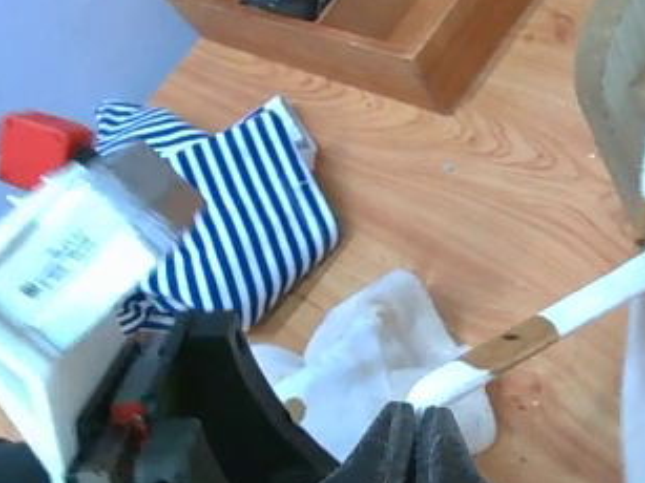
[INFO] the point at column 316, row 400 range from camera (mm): 346
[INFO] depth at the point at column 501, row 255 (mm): 406
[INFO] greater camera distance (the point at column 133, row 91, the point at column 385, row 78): point at column 133, row 91
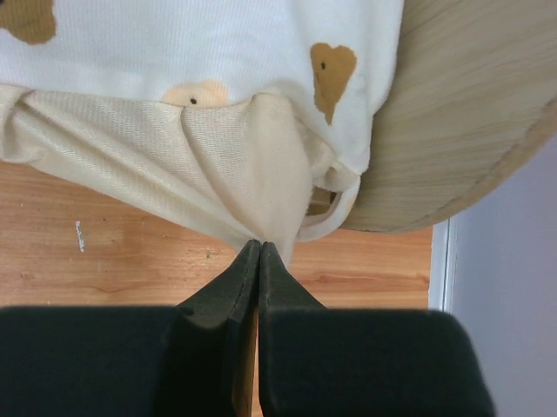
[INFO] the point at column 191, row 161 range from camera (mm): 168
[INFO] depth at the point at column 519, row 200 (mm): 407
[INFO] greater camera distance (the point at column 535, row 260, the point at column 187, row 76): point at column 535, row 260
